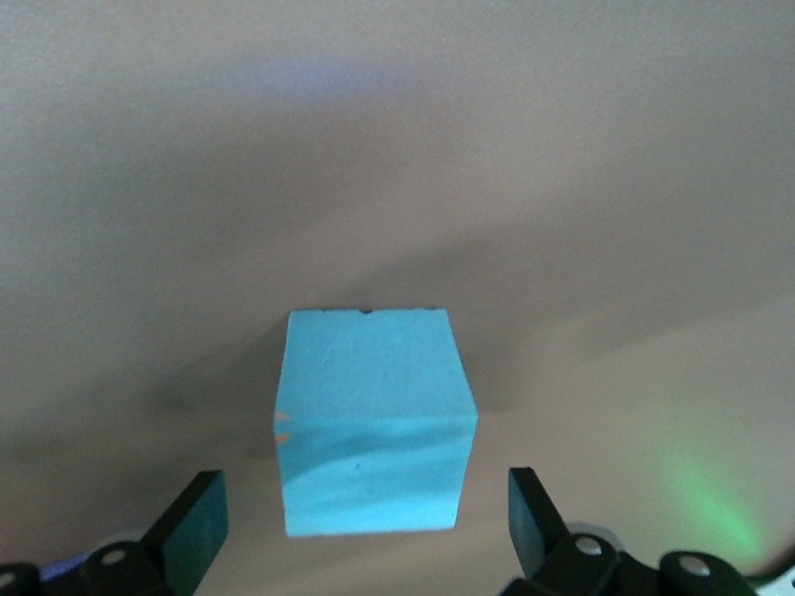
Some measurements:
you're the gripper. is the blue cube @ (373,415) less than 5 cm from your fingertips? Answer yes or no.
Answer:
Yes
